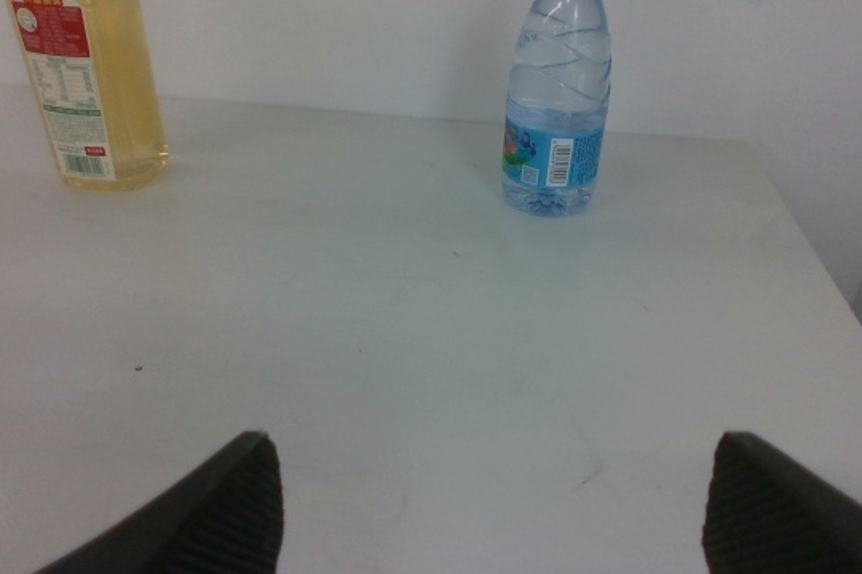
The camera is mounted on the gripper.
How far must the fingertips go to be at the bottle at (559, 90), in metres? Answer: Approximately 0.361 m.
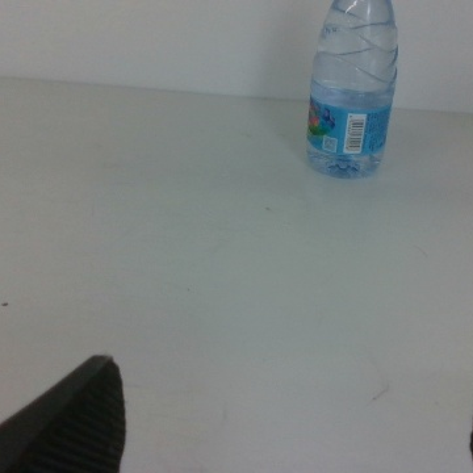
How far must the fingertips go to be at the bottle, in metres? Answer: Approximately 0.360 m.
